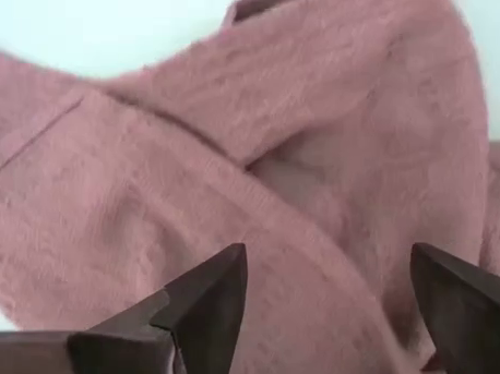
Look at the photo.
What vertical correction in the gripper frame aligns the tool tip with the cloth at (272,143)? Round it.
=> Shift 3 centimeters up.
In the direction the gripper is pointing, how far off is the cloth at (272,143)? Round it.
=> Around 5 centimeters forward.
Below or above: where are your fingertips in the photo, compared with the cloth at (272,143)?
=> The fingertips appear below the cloth at (272,143) in the photo.
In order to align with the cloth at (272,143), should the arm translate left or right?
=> Looks like left.
